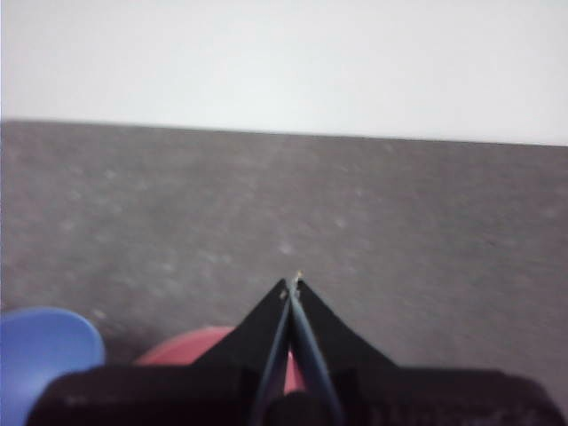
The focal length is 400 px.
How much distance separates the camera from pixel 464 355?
379 millimetres

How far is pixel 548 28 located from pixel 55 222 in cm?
79.6

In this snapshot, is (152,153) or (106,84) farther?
(106,84)

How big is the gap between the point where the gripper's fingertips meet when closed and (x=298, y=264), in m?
0.358

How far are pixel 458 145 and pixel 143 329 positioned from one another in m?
0.595

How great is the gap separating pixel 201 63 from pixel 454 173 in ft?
1.646

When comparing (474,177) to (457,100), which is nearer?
(474,177)

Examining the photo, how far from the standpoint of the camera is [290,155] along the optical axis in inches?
28.32

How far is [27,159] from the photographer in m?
0.748

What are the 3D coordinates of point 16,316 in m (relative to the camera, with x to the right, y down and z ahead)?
(-0.242, 0.092, 0.353)

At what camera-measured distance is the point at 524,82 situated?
66.5 centimetres

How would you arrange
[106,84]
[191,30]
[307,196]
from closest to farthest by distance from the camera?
[307,196], [191,30], [106,84]

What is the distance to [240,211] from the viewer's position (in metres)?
0.586

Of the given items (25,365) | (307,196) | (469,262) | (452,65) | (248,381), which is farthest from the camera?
(452,65)

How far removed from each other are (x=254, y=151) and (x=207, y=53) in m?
0.204

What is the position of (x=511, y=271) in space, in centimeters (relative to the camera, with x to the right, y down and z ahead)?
(25.4, 6.9, 46.4)

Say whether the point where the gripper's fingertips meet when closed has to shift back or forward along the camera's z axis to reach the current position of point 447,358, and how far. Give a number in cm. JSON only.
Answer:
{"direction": "forward", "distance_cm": 24.5}

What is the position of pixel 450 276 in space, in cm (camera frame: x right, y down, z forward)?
(18.3, 7.5, 46.2)

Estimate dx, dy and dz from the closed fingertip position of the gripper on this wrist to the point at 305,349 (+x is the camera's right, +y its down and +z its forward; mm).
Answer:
(4, 7, -37)

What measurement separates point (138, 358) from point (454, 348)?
0.307 meters

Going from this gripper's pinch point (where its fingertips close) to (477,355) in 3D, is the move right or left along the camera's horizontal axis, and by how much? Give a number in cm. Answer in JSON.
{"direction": "right", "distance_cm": 17.5}

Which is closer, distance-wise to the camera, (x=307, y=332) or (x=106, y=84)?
(x=307, y=332)

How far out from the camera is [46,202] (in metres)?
0.625

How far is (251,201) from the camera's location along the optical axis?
1.984 feet

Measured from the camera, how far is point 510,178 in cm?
62.3

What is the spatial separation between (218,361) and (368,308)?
1.217 feet

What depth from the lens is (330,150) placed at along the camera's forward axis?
0.729 meters
